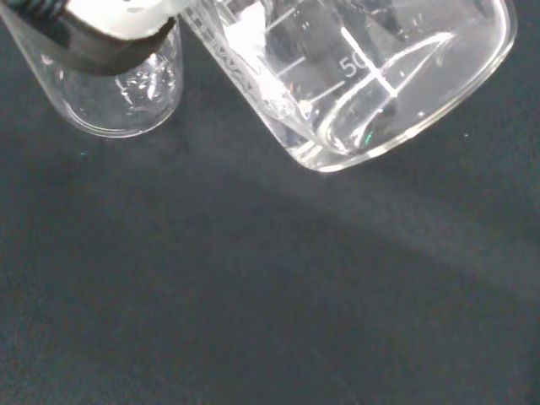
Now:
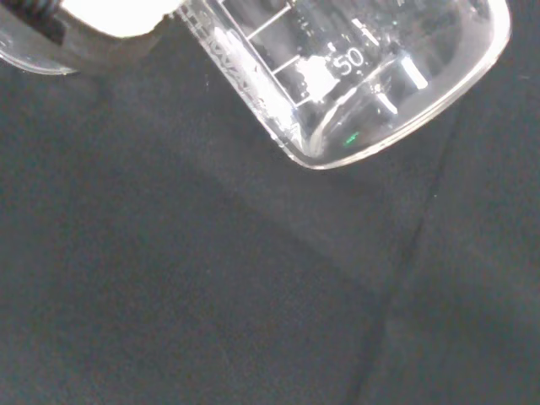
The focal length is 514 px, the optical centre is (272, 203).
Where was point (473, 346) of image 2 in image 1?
out of view
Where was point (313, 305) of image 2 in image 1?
[454, 323]
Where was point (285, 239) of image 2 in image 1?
[400, 250]
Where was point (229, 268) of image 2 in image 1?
[340, 292]
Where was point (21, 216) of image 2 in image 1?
[120, 270]
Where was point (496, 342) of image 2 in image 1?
out of view
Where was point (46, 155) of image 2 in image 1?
[136, 209]
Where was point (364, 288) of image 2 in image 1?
[517, 294]
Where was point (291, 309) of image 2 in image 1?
[426, 330]
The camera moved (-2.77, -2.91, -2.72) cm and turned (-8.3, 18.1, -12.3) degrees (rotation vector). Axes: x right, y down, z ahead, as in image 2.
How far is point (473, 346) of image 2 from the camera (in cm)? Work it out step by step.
In image 1: out of view, so can't triangulate
Estimated depth ≈ 33.5 cm
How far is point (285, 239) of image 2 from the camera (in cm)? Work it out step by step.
In image 1: (400, 250)
Lens distortion: small
Without the rotation = (400, 250) rotated by (8.3, -18.1, 12.3) degrees = (231, 183)
Parallax in y = 183 − 239 = -56 px
Pixels from centre = 183 − 203 = -20 px
Depth = (focal length × move down − pixels from centre × move ahead) ÷ parallax = (514 × (-2.91) − (-20) × (-2.72)) ÷ (-56) = (-1495.74 − 54.4) ÷ (-56) = -1550.14 ÷ (-56) = 27.7 cm
